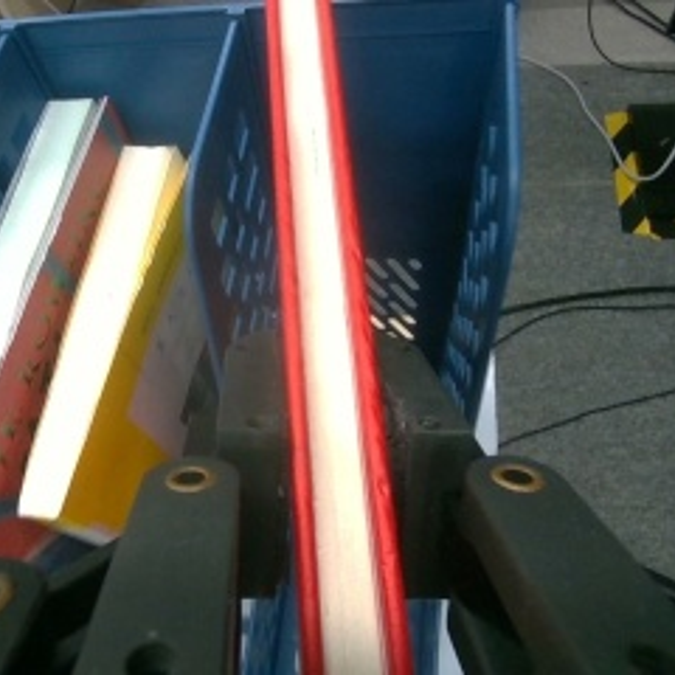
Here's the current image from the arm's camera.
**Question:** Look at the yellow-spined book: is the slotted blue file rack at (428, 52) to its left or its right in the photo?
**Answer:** Right.

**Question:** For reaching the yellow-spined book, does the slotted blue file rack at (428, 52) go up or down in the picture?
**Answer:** Down.

